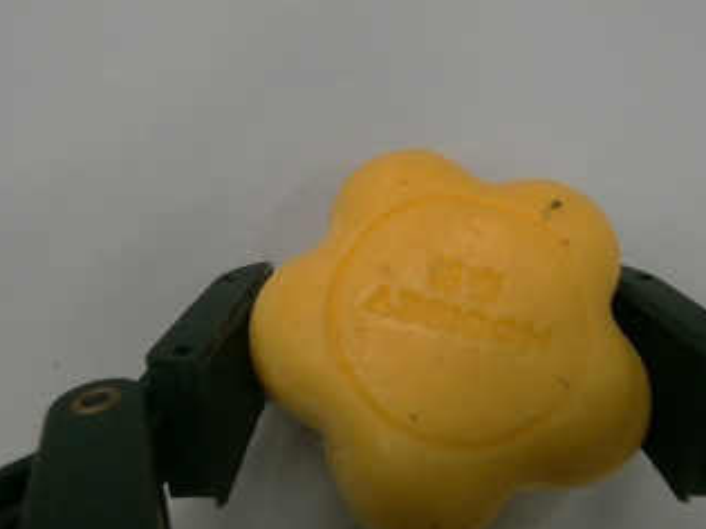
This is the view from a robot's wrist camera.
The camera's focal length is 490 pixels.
The spot at pixel (x=231, y=75) is how far from the camera, in cm?
Answer: 13.1 cm.
What distance is the spot at pixel (x=252, y=478) from the camera at, in cm?
Answer: 10.0 cm.
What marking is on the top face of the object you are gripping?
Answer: Raised lettering inside a circle
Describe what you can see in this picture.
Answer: A yellow-orange, flower-shaped bar of soap sits between two dark gripper fingers against a plain, pale grey background.
What's the distance from my viewpoint to the spot at pixel (x=689, y=465), in cm?
Answer: 6.7 cm.
Check whether the distance from the camera to the yellow soap seen at (x=449, y=339) is below 10 cm.
Answer: Yes.
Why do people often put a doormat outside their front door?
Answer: So that people can wipe dirt off their shoes before going inside.
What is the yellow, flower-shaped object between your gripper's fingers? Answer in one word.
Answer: Soap
